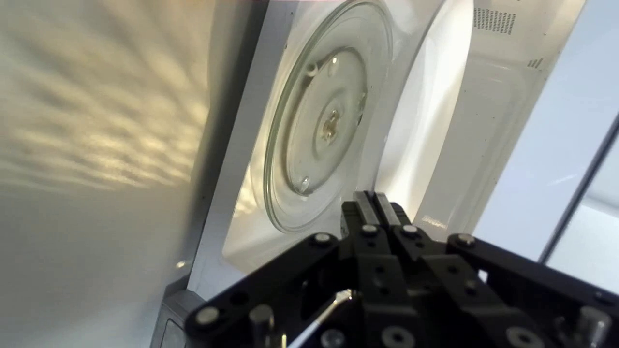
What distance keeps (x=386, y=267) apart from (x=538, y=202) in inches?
5.92

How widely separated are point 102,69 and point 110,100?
0.063ft

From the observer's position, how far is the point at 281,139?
0.989 ft

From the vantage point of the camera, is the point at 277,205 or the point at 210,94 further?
the point at 277,205

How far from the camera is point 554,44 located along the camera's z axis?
0.334m

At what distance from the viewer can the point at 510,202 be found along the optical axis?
0.196 m

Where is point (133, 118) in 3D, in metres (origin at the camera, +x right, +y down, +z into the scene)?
(-0.114, -0.037, 0.221)

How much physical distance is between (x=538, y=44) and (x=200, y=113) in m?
0.349

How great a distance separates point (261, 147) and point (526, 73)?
0.336m

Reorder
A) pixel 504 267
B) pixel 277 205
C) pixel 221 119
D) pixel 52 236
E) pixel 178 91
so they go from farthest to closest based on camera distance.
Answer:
pixel 277 205 > pixel 221 119 > pixel 178 91 > pixel 52 236 > pixel 504 267

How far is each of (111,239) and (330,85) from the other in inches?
9.20

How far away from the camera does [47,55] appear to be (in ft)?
0.550

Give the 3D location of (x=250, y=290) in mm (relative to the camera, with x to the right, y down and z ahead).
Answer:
(-15, 33, 92)

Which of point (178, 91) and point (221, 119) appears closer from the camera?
point (178, 91)

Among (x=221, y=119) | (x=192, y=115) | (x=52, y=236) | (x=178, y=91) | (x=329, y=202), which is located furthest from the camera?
(x=329, y=202)

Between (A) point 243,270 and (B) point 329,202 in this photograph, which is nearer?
(A) point 243,270

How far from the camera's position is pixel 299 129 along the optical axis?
314mm

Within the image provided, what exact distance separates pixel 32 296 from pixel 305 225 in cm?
26.8

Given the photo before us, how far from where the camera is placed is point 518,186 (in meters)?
0.196

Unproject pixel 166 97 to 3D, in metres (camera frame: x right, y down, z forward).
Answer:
(-0.099, -0.054, 0.236)

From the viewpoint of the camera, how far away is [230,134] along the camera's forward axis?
28.8 cm

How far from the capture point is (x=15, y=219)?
18.4 cm

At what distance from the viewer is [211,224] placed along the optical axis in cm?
30.4
